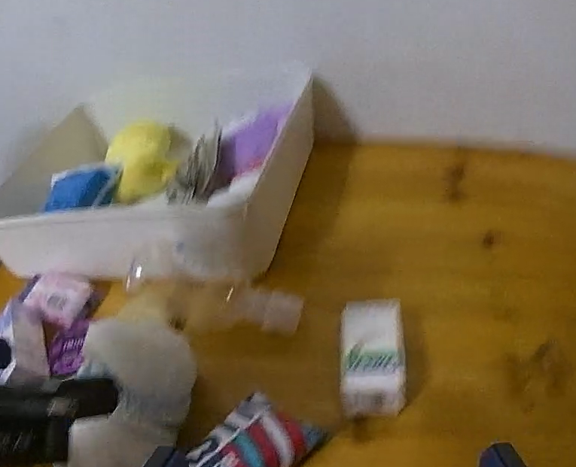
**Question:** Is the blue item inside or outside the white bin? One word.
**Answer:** Inside

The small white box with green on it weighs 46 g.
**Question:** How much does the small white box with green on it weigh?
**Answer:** 46 g

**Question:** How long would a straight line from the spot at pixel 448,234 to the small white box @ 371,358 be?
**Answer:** About 15.7 centimeters, straight-line.

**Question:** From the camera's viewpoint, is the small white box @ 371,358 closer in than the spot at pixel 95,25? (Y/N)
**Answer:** Y

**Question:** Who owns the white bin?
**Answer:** Can't tell from the photo.

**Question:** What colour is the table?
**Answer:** The table is brown.

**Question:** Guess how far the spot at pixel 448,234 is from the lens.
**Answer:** The camera is 37.3 centimeters from the spot at pixel 448,234.

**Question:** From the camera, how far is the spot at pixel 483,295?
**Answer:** Depth: 32.0 centimeters.

